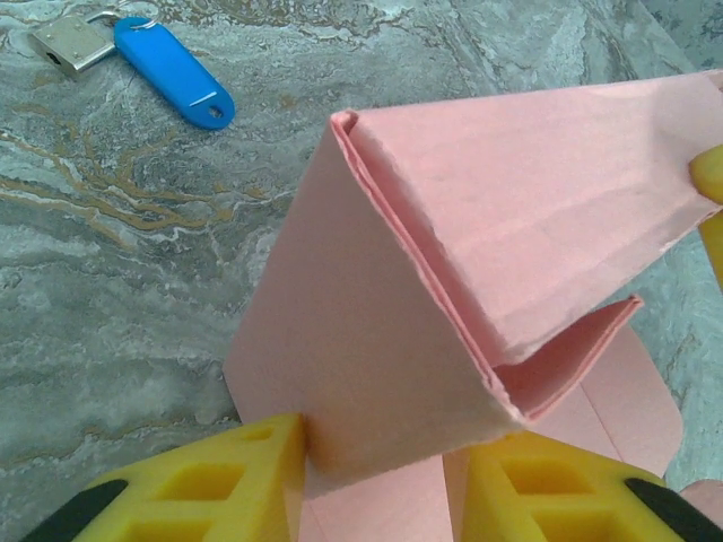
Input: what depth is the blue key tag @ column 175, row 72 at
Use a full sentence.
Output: The blue key tag @ column 175, row 72 has a depth from the camera of 15.8 centimetres.
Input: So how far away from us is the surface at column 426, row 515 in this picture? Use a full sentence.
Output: The camera is separated from the surface at column 426, row 515 by 14.3 centimetres.
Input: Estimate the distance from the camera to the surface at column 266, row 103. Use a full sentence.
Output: From where the picture was taken, the surface at column 266, row 103 is about 18.0 centimetres away.
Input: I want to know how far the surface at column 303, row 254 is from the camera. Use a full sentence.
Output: Along the camera's viewing axis, the surface at column 303, row 254 is 7.1 centimetres out.
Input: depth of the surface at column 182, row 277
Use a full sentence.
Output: Measured from the camera, the surface at column 182, row 277 is 14.0 centimetres away.
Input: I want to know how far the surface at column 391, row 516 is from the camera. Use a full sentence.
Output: Measured from the camera, the surface at column 391, row 516 is 13.8 centimetres away.
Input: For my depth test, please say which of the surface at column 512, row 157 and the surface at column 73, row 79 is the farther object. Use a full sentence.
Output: Looking at the surface at column 512, row 157 and the surface at column 73, row 79, the one further back is the surface at column 73, row 79.
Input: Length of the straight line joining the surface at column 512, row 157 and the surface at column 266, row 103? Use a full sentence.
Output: Measured in 3D, the distance from the surface at column 512, row 157 to the surface at column 266, row 103 is 13.7 centimetres.
